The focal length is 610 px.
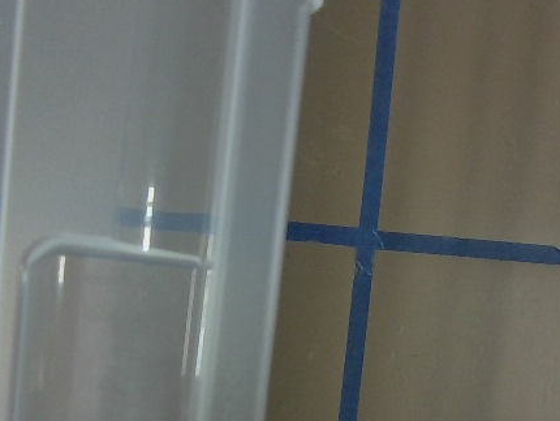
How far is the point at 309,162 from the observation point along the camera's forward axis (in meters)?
0.315

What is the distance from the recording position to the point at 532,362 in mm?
322

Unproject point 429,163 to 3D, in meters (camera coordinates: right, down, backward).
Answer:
(0.078, -0.025, -0.316)

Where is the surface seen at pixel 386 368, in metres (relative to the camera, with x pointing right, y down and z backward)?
(0.057, 0.085, -0.320)

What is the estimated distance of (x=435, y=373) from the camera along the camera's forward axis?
0.321 meters

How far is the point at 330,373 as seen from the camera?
320 millimetres

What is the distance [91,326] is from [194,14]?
0.542 ft

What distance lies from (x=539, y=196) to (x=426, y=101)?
0.079 meters

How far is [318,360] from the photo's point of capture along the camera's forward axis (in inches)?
12.59

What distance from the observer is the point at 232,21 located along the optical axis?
12.28 inches

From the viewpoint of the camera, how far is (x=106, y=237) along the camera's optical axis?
314mm

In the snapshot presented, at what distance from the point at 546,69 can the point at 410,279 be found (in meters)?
0.131

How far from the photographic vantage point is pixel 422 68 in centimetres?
31.4

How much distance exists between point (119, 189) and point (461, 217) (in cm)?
17.9

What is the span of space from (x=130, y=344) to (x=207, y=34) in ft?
0.529

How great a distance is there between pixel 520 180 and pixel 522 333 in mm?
83

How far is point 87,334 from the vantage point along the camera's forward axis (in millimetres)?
309

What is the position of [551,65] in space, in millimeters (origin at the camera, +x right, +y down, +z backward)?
(142, -76, -315)
